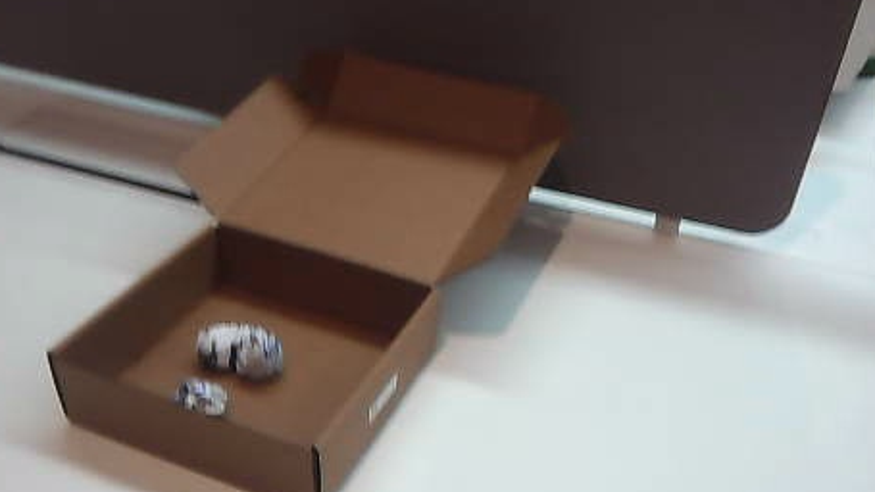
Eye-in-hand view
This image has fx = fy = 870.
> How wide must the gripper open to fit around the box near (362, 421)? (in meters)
0.260 m
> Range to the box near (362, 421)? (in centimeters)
58.2 cm
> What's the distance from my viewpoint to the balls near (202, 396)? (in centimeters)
60.1 cm
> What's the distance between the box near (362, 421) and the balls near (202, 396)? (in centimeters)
11.4 cm
